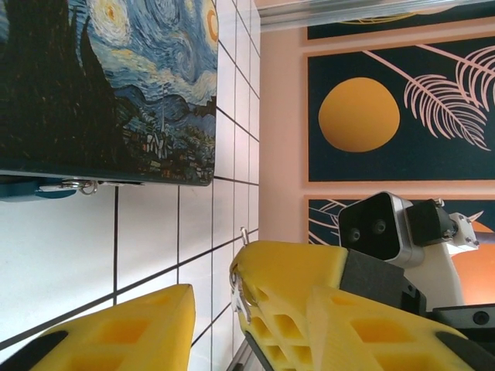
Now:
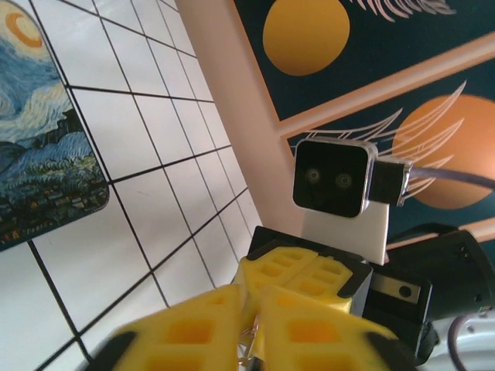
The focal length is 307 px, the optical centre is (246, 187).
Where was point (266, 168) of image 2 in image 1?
[280, 218]
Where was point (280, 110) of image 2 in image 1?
[312, 172]
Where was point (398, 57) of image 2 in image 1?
[431, 168]
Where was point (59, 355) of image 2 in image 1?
[98, 303]
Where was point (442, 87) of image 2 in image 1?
[461, 208]
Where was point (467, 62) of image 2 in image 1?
[488, 195]
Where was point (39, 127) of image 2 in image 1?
[199, 99]
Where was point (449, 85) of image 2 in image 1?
[468, 208]
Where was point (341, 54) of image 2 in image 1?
[383, 146]
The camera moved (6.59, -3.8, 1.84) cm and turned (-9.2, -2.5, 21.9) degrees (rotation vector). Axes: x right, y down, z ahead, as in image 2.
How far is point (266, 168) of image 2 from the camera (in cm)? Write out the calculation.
Match in image 1: (280, 218)
Lens distortion: small
With the camera's turn undone = (280, 218) rotated by (9.2, 2.5, -21.9) degrees = (293, 152)
Shift in x = 293 - 266 = 27 px
Pixels from centre = 293 - 246 = 47 px
Depth = (focal length * move right - pixels from centre * move ahead) / shift = (307 * 6.59 - 47 * 1.84) / 27 = (2023.13 - 86.48) / 27 = 1936.65 / 27 = 71.7 cm
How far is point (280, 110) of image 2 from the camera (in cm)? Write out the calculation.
Match in image 1: (312, 172)
Lens distortion: small
With the camera's turn undone = (312, 172) rotated by (9.2, 2.5, -21.9) degrees = (308, 95)
Shift in x = 308 - 280 = 28 px
Pixels from centre = 308 - 246 = 62 px
Depth = (focal length * move right - pixels from centre * move ahead) / shift = (307 * 6.59 - 62 * 1.84) / 28 = (2023.13 - 114.08) / 28 = 1909.05 / 28 = 68.2 cm
